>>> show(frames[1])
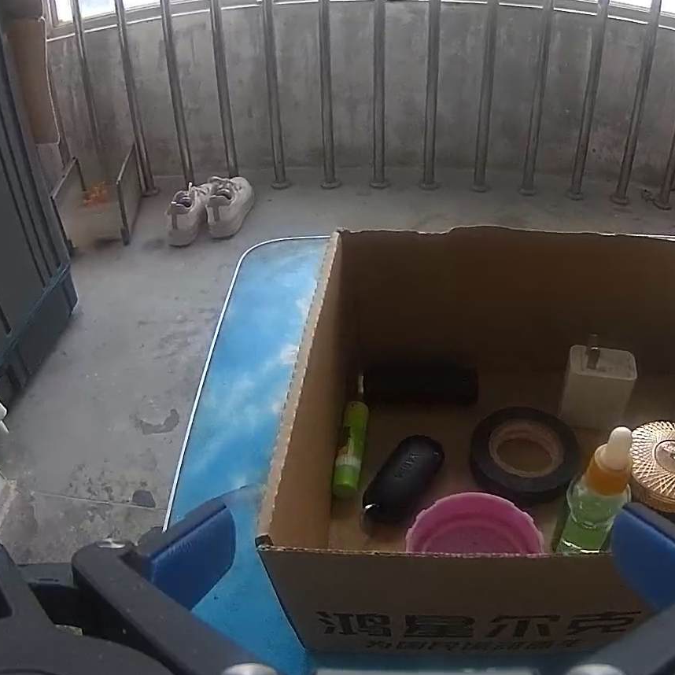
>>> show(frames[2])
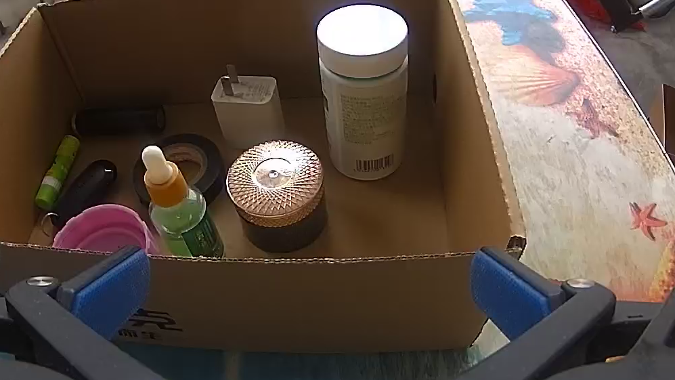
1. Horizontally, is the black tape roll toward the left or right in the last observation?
left
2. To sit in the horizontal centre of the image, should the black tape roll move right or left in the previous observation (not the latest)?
left
